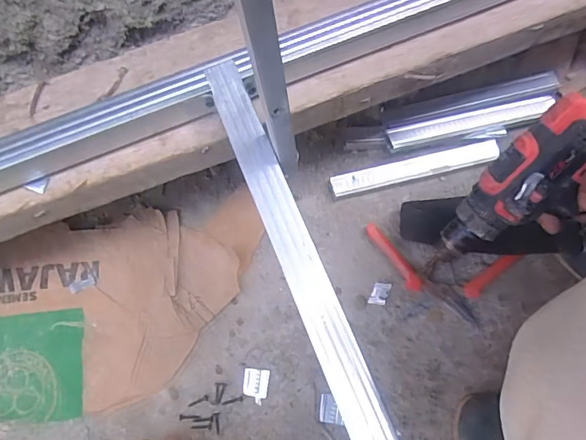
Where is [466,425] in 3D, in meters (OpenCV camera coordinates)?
(0.181, 0.214, 0.477)

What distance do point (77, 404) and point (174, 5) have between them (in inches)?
17.33

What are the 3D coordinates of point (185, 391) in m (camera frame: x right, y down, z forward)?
(-0.122, 0.194, 0.517)

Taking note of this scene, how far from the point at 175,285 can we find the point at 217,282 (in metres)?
0.049

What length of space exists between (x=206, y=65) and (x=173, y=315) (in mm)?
288

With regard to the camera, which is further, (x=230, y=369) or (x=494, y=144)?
(x=494, y=144)

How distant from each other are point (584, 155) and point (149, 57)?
393 mm

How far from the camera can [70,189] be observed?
0.408 m

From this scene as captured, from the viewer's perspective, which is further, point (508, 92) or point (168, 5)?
point (508, 92)

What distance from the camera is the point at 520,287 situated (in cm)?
55.5

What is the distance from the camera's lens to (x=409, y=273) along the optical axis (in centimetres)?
54.5

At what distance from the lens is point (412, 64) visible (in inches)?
16.75

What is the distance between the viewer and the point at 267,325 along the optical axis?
54.0 cm

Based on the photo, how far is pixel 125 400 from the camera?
0.512m

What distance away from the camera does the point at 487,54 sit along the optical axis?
17.81 inches

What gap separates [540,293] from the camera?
1.836 feet

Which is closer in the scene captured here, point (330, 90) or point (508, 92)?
point (330, 90)

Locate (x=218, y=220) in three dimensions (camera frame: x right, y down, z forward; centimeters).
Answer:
(-9.2, 0.1, 56.6)

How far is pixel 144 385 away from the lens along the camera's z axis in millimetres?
516

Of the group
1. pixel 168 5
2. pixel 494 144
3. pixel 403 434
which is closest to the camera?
pixel 168 5

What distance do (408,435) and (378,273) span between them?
18.0 cm

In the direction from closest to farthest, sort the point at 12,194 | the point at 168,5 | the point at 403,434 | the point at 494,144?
the point at 12,194 < the point at 168,5 < the point at 403,434 < the point at 494,144

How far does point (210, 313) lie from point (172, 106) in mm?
253
